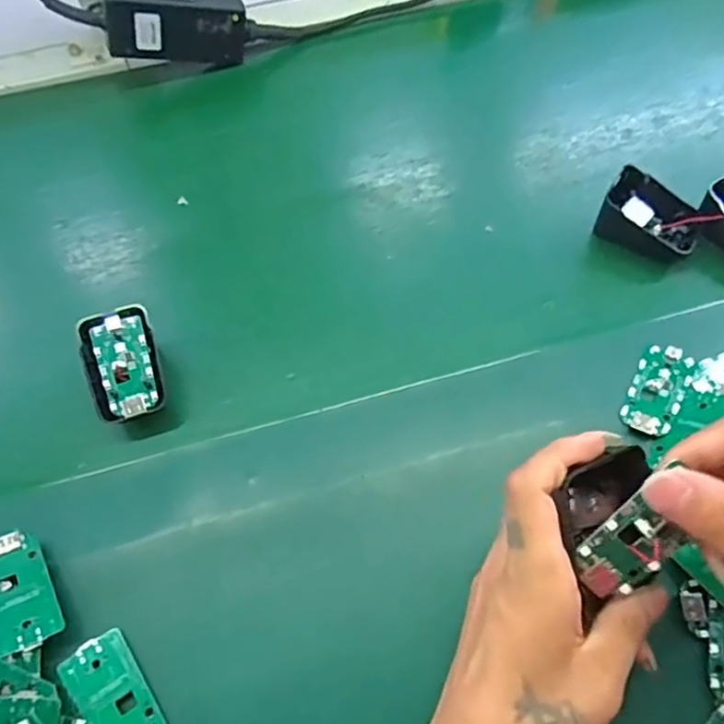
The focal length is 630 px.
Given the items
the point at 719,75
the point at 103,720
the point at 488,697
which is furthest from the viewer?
the point at 719,75

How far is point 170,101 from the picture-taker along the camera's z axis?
62.5 cm

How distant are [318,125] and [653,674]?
557 mm

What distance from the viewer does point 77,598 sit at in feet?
1.11

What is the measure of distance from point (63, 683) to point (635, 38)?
831 millimetres

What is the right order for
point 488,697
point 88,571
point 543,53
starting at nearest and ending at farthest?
point 488,697 < point 88,571 < point 543,53

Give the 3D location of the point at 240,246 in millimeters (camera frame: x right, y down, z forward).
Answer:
(-130, -123, 678)

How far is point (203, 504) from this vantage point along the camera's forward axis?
1.184ft

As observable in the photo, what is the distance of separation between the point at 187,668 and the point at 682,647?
253 mm

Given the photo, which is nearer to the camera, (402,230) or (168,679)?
(168,679)

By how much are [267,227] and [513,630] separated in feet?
1.73

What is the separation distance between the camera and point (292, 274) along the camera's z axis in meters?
0.69

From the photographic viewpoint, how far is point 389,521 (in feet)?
1.14

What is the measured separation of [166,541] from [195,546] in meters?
0.02

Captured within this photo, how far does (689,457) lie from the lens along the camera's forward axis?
0.819 feet

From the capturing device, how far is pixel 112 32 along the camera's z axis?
538mm

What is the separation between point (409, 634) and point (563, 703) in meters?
0.10

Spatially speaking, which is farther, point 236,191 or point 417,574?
point 236,191

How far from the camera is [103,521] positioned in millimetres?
358

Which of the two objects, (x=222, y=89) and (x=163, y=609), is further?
(x=222, y=89)

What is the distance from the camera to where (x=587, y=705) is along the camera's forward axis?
23.5 cm

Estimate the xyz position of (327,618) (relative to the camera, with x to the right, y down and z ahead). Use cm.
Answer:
(-1.8, 13.4, 32.5)

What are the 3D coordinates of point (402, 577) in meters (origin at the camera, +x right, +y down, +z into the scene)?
(0.022, 0.116, 0.335)
